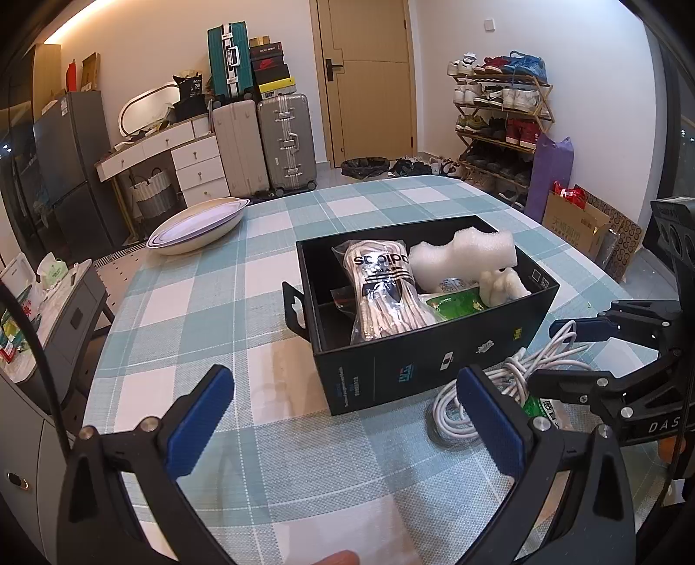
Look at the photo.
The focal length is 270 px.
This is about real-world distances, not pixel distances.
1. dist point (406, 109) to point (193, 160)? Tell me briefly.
About 196 centimetres.
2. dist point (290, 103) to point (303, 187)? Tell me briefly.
About 63 centimetres.
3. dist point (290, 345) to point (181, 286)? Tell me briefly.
About 20 centimetres.
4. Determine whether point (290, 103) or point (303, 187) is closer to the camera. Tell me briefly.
The closer one is point (290, 103).
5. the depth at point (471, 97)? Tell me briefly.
The camera is 119 centimetres from point (471, 97).
